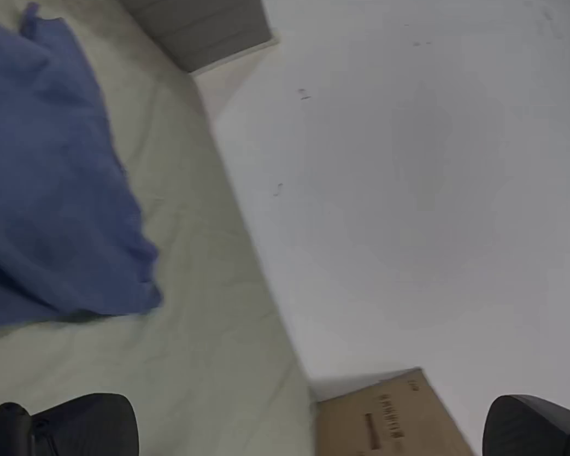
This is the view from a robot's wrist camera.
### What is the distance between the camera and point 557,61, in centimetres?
Roughly 105.0 centimetres

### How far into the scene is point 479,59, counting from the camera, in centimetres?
Roughly 109.9 centimetres

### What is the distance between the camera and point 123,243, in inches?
Roughly 14.8 inches

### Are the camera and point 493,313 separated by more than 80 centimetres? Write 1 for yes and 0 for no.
1

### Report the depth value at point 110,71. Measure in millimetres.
Roughly 474 millimetres

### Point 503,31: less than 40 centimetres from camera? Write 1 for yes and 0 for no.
0

